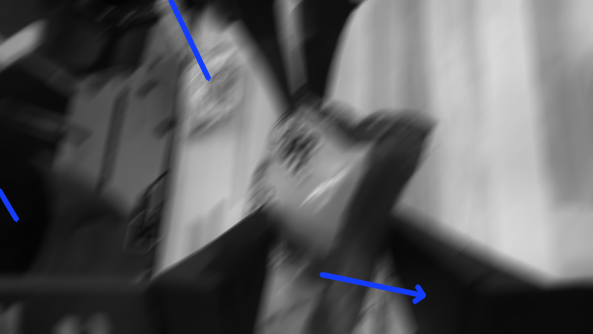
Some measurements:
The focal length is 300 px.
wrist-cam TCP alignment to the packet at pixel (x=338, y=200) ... Right: 1 mm, up: 15 mm.
